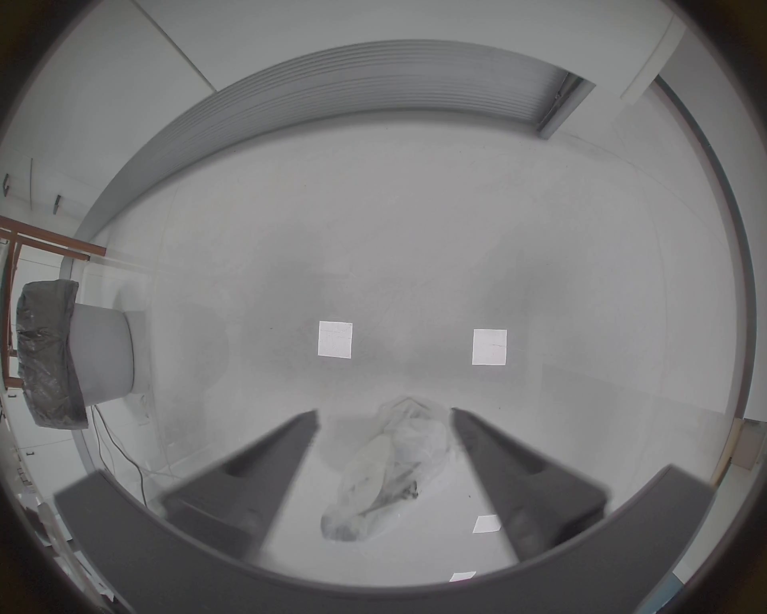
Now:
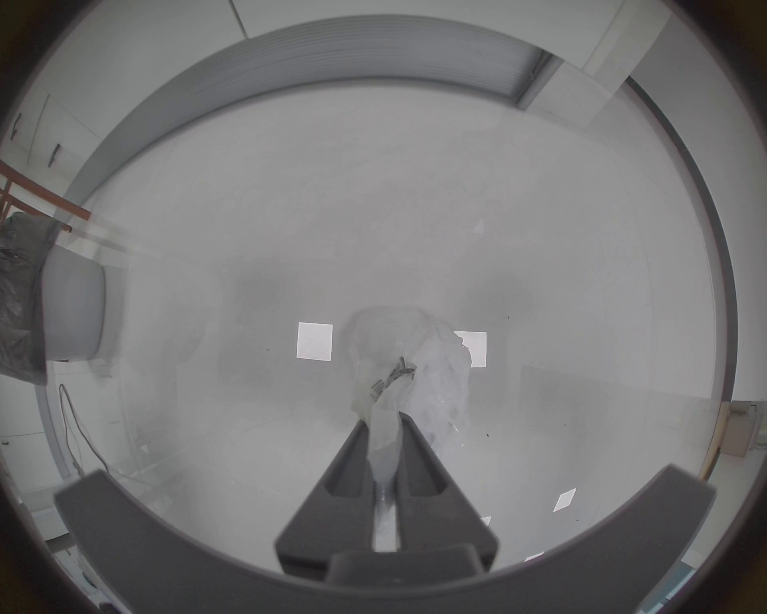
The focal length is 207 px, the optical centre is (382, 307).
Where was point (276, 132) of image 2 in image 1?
[269, 194]
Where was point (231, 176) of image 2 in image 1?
[231, 250]
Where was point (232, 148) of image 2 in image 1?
[228, 212]
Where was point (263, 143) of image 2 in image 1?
[257, 210]
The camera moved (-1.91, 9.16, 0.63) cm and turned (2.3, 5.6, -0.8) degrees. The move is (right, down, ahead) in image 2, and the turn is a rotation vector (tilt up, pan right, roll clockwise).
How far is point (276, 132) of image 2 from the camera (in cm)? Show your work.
Match in image 1: (269, 194)
Lens distortion: too large to triangulate
Depth ≈ 19.1 cm
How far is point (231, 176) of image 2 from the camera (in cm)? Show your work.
Match in image 1: (231, 250)
Lens distortion: too large to triangulate
Depth ≈ 18.4 cm
